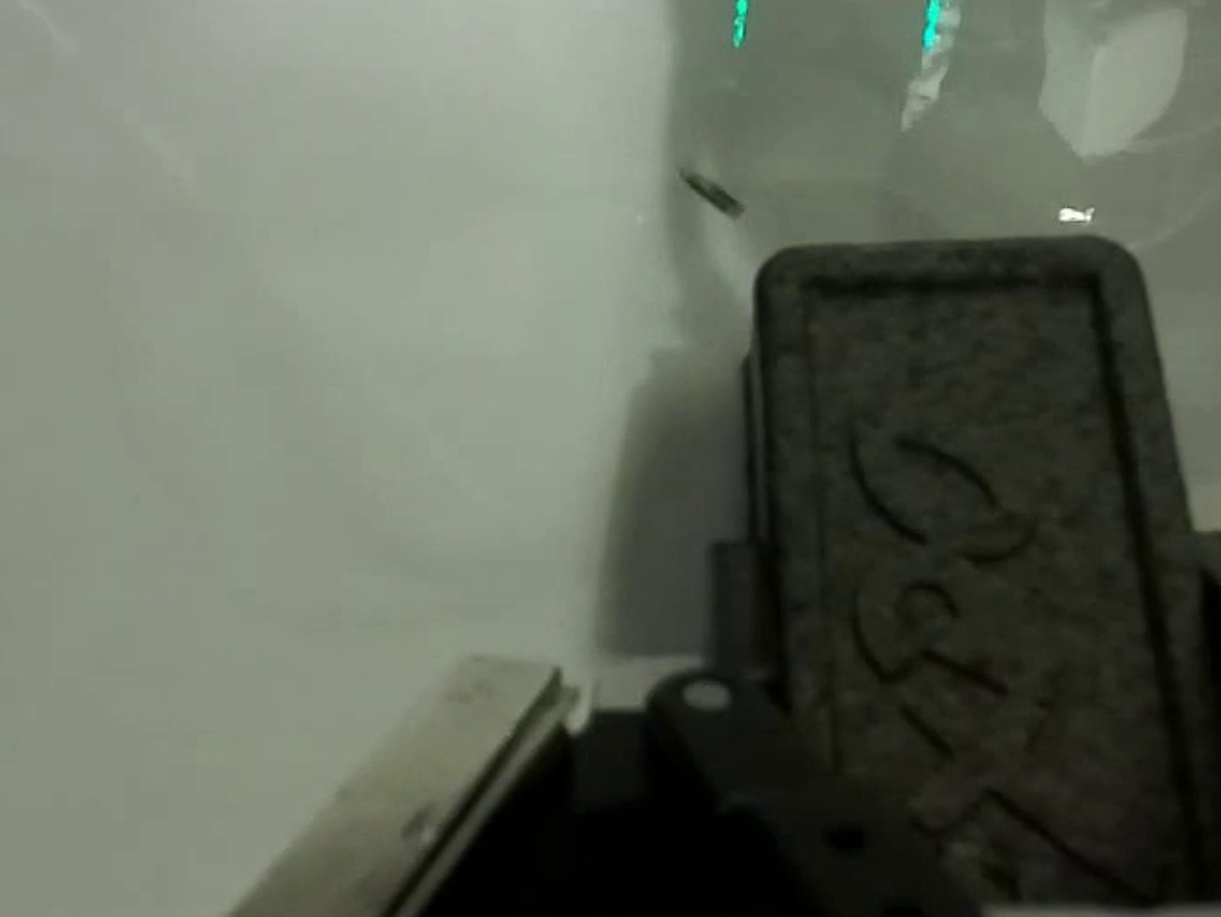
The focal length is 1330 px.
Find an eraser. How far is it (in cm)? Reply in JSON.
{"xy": [977, 435], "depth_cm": 15.9}
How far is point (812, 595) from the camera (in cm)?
14.8
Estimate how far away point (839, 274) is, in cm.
16.8
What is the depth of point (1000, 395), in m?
0.16
